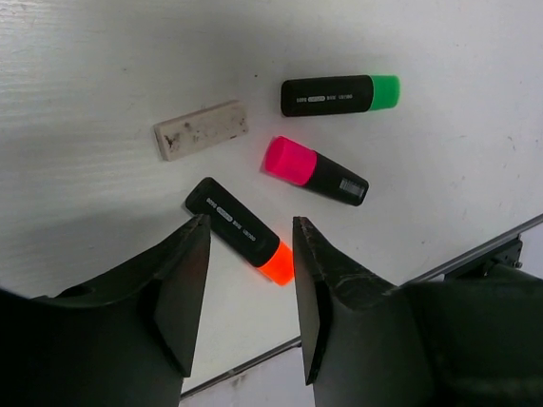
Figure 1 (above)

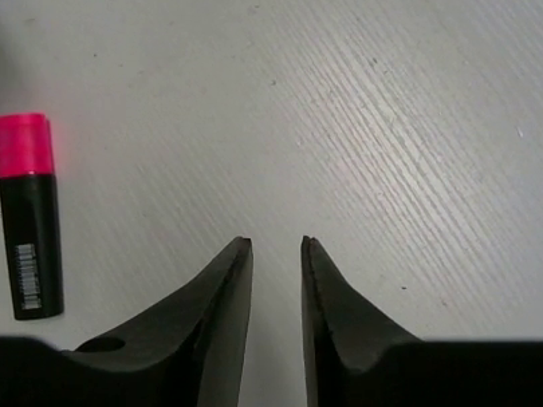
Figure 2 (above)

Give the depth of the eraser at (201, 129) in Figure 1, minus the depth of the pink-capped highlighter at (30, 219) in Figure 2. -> -50 mm.
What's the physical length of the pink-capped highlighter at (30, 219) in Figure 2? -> 104 mm.
